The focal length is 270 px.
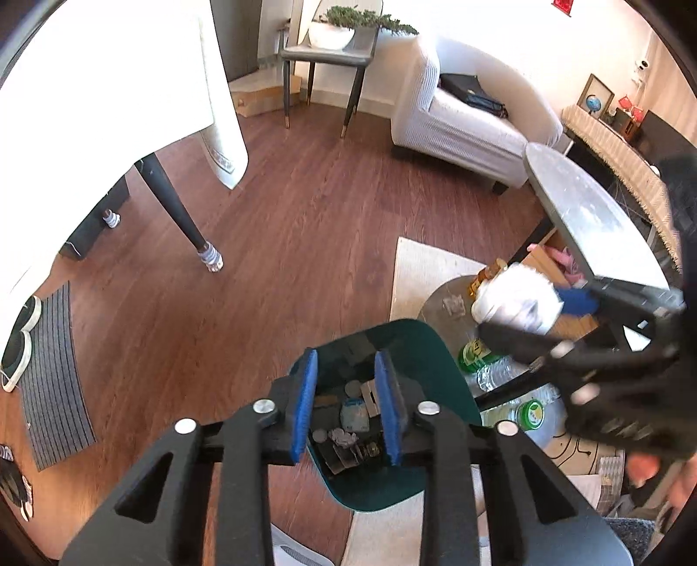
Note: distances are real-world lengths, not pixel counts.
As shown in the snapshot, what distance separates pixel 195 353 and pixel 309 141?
103.7cm

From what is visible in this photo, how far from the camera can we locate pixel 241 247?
74.1cm

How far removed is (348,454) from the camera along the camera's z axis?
18.26 inches

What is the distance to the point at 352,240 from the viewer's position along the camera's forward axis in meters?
0.820

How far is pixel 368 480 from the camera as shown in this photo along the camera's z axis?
0.354 metres

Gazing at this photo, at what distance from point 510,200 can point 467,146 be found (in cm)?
46.6

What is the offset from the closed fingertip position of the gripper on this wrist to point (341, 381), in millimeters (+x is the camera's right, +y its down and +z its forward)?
(-10, 166, 428)

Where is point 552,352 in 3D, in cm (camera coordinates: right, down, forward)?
(8.8, 2.7, 8.7)

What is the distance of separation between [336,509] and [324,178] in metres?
1.049

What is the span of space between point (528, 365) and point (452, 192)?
1.159 meters

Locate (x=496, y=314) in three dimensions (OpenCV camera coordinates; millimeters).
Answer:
(75, 13, 119)

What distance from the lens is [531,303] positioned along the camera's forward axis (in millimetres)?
116

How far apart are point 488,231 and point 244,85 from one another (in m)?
2.040

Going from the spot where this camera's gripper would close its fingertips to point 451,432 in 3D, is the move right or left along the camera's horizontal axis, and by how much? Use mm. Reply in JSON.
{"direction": "right", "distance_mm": 31}

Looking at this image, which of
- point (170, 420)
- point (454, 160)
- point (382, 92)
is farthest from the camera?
point (382, 92)

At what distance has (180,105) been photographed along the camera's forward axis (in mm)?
246

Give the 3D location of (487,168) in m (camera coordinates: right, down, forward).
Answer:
(0.637, -0.543, 0.999)

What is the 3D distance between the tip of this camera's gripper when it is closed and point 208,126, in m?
0.393

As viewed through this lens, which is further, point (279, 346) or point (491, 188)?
point (491, 188)

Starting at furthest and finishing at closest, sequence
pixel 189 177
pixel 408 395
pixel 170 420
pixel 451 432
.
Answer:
pixel 189 177 → pixel 170 420 → pixel 408 395 → pixel 451 432

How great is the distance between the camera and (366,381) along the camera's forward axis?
1.861 ft

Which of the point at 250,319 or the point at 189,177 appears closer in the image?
the point at 250,319

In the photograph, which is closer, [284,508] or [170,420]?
[284,508]

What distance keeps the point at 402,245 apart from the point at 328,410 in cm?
55.1

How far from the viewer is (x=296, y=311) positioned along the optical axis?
66.5cm

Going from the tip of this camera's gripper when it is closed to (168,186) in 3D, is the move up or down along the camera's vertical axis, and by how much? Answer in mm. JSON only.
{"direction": "up", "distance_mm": 238}

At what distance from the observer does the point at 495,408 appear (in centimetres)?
38.5
